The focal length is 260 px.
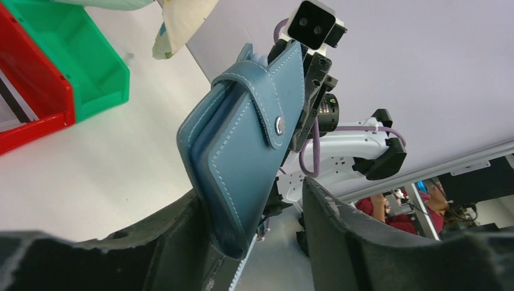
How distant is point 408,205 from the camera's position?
1.067 m

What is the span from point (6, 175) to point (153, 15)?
56.8 cm

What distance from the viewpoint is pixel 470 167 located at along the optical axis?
0.910 meters

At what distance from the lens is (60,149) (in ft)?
1.328

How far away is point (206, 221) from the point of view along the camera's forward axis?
0.110 meters

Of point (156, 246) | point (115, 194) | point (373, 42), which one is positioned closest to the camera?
point (156, 246)

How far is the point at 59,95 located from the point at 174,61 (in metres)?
0.393

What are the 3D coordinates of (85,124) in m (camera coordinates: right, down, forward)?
(-0.307, -0.038, 0.454)

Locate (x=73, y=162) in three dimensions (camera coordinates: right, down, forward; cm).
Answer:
(-30.0, 2.6, 41.3)

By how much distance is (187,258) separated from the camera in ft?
0.273

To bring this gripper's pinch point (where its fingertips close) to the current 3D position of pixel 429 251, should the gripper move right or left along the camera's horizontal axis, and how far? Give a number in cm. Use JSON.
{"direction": "right", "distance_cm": 2.7}

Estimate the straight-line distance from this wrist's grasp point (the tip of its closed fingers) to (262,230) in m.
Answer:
0.643

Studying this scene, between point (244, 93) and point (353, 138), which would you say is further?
point (353, 138)

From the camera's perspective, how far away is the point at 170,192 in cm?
54.6

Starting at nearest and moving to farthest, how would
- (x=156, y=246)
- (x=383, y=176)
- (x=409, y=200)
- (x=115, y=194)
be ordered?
(x=156, y=246) → (x=115, y=194) → (x=383, y=176) → (x=409, y=200)

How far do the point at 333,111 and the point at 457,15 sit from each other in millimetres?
565

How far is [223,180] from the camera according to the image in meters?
0.100

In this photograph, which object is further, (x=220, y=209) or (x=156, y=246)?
(x=220, y=209)

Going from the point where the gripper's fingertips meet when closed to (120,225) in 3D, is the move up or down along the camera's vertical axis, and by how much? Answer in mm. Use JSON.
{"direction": "down", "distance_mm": 115}

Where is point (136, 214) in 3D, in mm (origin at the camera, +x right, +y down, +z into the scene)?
(-224, 122, 466)

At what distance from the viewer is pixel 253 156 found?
0.117 meters

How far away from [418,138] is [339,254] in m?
0.878

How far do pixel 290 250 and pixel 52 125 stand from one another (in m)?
0.711

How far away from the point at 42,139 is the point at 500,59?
1.004m

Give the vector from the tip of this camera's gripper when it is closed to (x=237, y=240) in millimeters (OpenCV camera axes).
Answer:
(-8, 22, -37)

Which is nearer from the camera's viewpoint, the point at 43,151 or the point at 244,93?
the point at 244,93

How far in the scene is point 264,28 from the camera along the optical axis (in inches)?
31.60
